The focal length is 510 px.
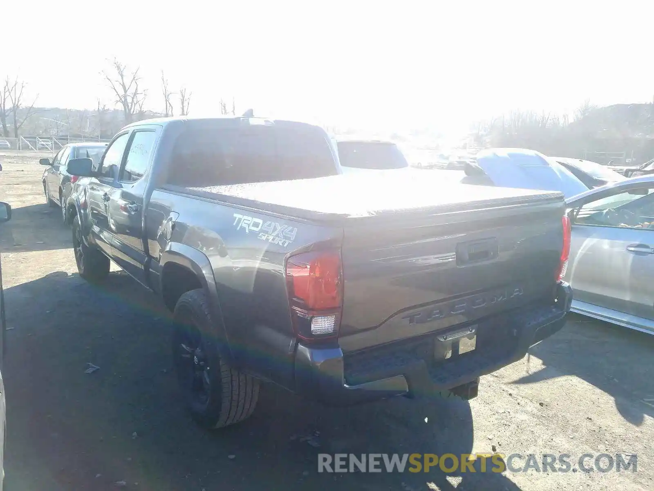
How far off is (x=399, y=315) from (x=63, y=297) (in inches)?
194

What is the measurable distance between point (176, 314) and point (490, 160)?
6.62 meters

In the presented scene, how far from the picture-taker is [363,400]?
2.52 meters

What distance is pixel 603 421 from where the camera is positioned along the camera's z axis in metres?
3.55

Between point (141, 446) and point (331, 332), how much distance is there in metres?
1.70

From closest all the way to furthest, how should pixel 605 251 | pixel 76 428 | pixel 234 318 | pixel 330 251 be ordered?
pixel 330 251
pixel 234 318
pixel 76 428
pixel 605 251

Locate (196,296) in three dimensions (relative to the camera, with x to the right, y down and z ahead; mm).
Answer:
(-845, 327, 3277)

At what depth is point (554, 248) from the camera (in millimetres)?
3330

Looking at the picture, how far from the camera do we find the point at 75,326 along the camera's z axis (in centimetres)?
518

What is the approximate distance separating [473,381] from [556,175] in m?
6.20

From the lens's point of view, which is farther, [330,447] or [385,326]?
[330,447]

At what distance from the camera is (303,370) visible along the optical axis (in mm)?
2420

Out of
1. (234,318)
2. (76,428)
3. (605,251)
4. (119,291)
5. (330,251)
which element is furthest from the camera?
(119,291)

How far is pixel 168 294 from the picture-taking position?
3893 mm

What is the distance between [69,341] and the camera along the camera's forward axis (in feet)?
15.8

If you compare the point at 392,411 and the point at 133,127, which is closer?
the point at 392,411

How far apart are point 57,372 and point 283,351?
2663 mm

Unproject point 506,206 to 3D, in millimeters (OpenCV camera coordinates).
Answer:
(1055, -227, 2973)

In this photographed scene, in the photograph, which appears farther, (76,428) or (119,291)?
(119,291)

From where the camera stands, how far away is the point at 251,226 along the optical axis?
2.75m

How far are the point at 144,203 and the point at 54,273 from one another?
3.89 m

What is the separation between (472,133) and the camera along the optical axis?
58.1 metres

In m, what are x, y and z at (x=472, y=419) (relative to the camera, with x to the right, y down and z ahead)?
(1.03, 1.24, 3.61)
